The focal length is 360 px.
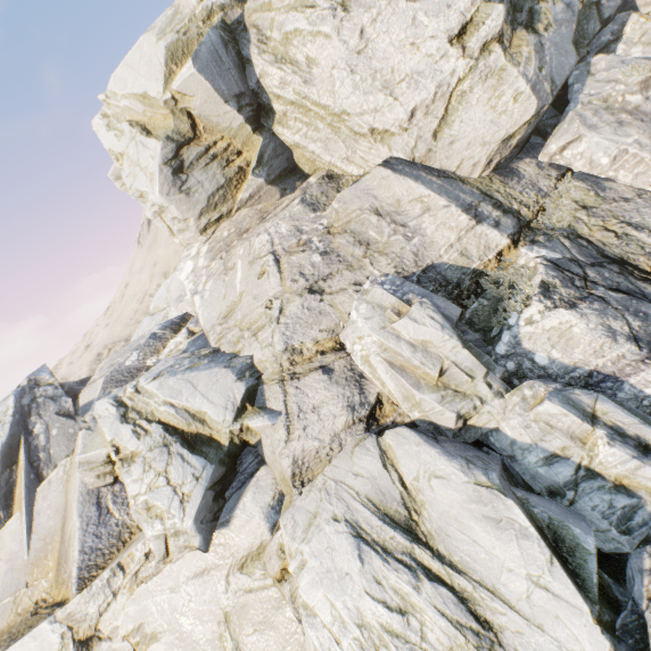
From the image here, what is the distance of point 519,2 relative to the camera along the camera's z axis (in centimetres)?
1134

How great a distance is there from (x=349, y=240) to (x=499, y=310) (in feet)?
16.9

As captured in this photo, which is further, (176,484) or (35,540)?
(35,540)

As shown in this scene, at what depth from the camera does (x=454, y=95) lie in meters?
11.3

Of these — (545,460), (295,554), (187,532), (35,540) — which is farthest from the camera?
(35,540)

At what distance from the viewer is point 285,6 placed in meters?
12.6

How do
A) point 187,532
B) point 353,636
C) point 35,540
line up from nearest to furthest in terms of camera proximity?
point 353,636, point 187,532, point 35,540

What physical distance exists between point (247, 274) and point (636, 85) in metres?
13.7

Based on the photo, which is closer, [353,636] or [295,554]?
[353,636]

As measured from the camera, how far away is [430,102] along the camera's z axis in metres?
11.6

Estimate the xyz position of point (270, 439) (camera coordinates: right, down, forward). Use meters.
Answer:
(-1.39, 2.87, 9.32)

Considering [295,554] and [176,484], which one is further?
[176,484]

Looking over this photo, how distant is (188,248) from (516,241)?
44.8 ft

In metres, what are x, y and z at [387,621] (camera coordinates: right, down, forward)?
(0.99, 4.69, 5.95)

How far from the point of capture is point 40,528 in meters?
11.4

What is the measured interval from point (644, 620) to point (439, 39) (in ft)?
46.1

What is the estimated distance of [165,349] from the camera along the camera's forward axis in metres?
13.8

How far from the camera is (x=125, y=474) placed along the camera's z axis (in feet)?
31.9

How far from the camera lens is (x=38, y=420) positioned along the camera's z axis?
535 inches

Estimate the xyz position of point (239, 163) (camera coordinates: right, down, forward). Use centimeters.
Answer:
(-371, -702, 1549)

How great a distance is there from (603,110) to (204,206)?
14776 millimetres

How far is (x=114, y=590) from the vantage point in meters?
9.20

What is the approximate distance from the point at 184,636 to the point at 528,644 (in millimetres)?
6968
